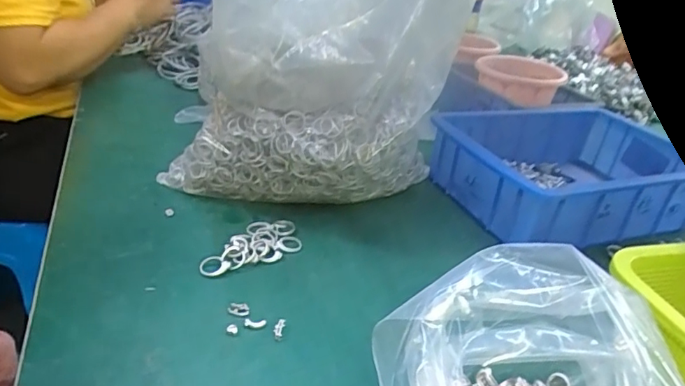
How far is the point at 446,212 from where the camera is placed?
1.882 feet

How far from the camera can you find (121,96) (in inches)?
28.92

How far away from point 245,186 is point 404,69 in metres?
0.197

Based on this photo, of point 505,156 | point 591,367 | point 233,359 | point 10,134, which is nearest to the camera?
point 591,367

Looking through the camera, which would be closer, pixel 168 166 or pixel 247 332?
pixel 247 332

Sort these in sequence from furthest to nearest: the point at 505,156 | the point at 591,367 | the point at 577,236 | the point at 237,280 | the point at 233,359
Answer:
the point at 505,156
the point at 577,236
the point at 237,280
the point at 233,359
the point at 591,367

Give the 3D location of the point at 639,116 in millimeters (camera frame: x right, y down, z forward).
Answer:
(550, -141, 922)

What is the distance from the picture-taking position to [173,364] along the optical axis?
34.1 cm

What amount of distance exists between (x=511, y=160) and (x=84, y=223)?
52.2 cm

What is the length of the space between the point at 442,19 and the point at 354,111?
12.7cm

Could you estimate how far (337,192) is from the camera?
0.508m

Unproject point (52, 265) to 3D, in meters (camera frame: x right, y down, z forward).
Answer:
(-0.239, 0.060, 0.411)

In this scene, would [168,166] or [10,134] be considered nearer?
[168,166]

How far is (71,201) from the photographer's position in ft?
1.574

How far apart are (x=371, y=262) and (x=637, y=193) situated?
292 mm

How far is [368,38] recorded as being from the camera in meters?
0.462

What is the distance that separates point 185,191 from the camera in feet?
1.750

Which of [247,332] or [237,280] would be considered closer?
[247,332]

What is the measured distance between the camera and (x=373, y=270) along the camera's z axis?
465 mm

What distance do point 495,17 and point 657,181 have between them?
1.078 meters

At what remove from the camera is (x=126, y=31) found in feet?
2.911

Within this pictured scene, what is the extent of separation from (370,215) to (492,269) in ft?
0.952

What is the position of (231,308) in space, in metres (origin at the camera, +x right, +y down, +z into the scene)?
(-0.086, 0.089, 0.388)
